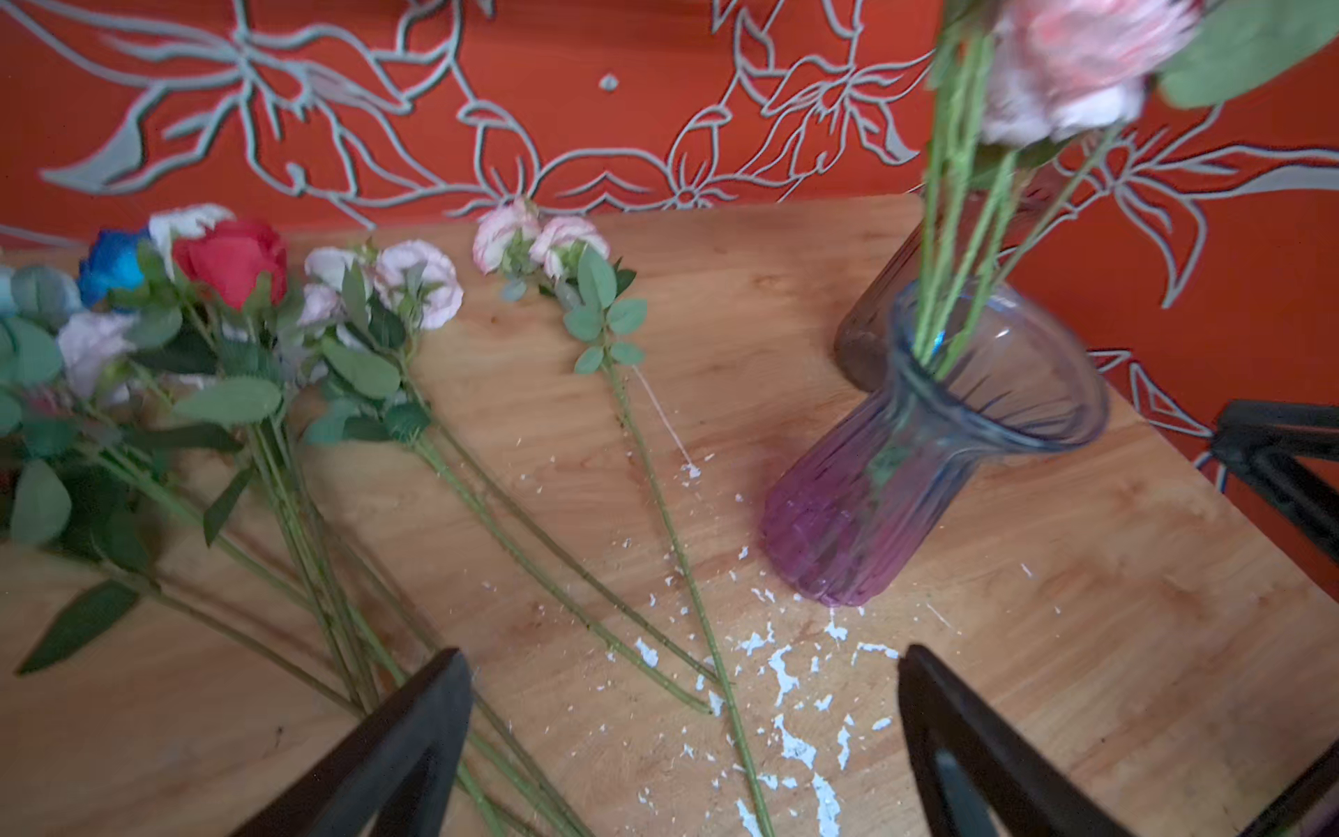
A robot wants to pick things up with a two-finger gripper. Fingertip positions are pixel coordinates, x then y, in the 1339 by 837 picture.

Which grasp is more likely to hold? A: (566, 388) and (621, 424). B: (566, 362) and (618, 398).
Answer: B

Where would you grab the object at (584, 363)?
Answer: [[561, 373], [655, 368]]

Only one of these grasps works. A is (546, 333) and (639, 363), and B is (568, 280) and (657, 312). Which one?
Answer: B

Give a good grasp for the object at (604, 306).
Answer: [[566, 299], [656, 308]]

